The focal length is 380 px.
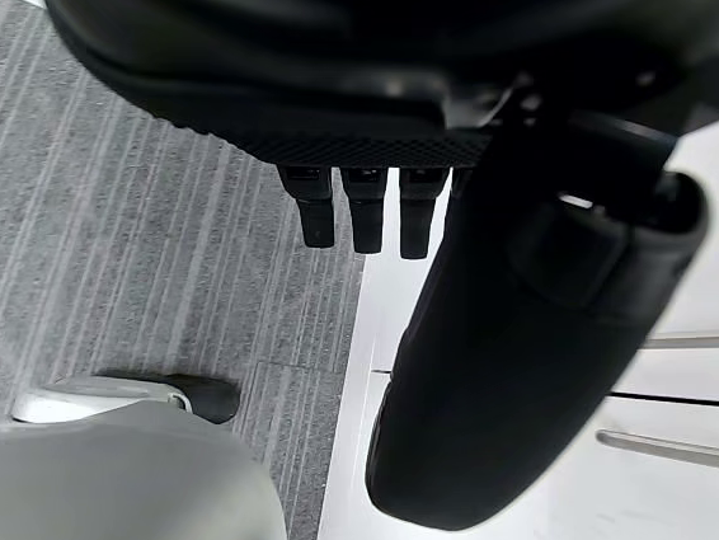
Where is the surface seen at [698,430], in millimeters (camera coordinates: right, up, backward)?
(193, -91, -198)

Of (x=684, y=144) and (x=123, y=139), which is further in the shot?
(x=123, y=139)

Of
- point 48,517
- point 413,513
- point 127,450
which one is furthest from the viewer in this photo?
point 127,450

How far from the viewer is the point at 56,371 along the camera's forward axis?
513mm

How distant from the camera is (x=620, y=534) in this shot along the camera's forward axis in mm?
221

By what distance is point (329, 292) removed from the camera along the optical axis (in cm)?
68.1

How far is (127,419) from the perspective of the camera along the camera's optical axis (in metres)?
0.18

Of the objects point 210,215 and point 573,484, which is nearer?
point 573,484

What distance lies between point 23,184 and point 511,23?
0.66 meters

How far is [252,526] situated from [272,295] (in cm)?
48.9

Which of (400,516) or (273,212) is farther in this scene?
(273,212)

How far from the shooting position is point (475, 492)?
6.4 cm

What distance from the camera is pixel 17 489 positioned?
12.9 centimetres

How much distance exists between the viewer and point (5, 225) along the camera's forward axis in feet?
1.67

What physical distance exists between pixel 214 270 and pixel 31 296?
0.716 ft

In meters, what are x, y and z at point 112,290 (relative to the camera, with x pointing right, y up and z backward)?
(-0.339, -0.028, -0.549)

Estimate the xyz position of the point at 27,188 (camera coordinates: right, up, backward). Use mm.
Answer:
(-429, 105, -522)

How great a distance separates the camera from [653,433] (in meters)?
0.22

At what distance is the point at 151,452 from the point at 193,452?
0.02m

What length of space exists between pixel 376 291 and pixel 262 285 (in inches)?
7.47

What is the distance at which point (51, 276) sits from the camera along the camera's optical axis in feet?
1.71

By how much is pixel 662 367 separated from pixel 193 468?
26.9 centimetres

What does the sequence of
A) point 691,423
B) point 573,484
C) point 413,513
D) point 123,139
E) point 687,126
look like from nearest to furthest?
1. point 687,126
2. point 413,513
3. point 691,423
4. point 573,484
5. point 123,139
